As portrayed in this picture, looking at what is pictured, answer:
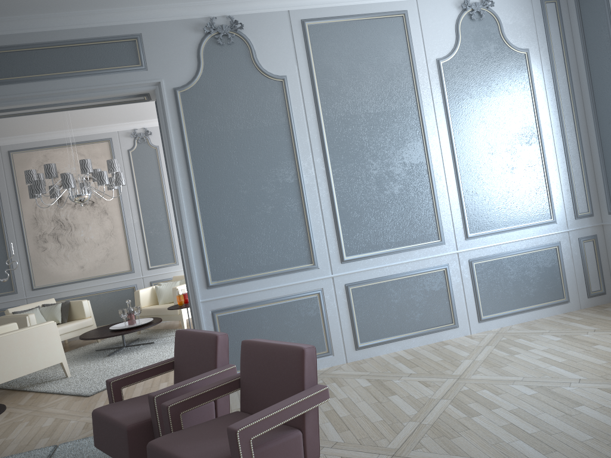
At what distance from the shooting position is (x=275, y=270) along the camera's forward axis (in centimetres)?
387

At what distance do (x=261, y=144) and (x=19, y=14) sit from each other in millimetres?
1783

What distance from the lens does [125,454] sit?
2.34 metres

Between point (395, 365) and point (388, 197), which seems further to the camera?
point (388, 197)

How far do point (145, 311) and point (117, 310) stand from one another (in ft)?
2.90

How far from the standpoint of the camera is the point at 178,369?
2913 millimetres

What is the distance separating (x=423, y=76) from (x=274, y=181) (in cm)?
145

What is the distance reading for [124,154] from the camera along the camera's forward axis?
23.4ft

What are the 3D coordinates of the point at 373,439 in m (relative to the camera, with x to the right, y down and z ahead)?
(0.34, 1.09, 2.62)

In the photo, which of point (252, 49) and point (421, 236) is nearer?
point (252, 49)

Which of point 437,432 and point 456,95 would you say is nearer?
point 437,432

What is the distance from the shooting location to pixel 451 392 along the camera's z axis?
305 centimetres

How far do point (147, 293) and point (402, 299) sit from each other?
3734mm

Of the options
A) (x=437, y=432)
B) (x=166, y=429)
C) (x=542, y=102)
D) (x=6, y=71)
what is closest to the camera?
(x=166, y=429)

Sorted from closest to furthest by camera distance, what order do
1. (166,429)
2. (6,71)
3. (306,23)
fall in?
(166,429), (6,71), (306,23)

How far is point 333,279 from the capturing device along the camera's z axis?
3952 mm

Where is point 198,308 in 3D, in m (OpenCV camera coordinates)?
(-0.75, 0.62, 3.74)

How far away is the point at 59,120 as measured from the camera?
6363 millimetres

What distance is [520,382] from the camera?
119 inches

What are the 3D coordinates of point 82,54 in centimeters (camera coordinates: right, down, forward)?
(-153, -113, 362)

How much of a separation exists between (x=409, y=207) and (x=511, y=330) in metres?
1.24

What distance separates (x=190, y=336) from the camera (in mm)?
2849

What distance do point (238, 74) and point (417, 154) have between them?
149cm
